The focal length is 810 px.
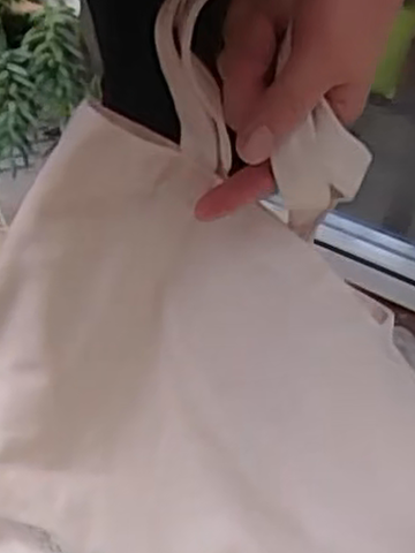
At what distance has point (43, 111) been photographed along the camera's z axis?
817 millimetres

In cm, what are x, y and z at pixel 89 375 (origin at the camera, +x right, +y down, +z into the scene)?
(-6.9, 5.8, 46.6)

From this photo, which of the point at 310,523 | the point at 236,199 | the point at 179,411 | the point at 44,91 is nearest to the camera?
the point at 236,199

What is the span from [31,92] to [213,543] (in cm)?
49.8

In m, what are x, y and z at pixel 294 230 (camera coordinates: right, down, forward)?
(0.051, -0.026, 0.481)

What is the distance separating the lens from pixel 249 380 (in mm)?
469

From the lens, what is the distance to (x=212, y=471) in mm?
494

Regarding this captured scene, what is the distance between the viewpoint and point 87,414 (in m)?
0.474

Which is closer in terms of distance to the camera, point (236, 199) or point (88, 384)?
point (236, 199)

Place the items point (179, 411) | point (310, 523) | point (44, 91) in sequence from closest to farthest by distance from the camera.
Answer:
point (310, 523)
point (179, 411)
point (44, 91)

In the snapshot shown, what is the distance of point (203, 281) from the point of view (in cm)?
47.5

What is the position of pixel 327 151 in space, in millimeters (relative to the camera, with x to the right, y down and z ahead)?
(55, -57, 383)

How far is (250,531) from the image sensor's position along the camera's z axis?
480 millimetres

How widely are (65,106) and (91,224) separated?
418 mm

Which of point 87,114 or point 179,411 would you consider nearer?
point 87,114

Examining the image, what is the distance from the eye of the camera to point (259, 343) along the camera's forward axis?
471mm

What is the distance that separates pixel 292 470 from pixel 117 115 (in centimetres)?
21.6

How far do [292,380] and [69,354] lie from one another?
12.8 centimetres

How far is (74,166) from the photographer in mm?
423

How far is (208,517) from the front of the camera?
0.495 metres

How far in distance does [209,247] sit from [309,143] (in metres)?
0.118

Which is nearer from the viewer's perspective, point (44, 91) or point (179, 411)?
point (179, 411)

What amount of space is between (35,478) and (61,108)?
0.451m
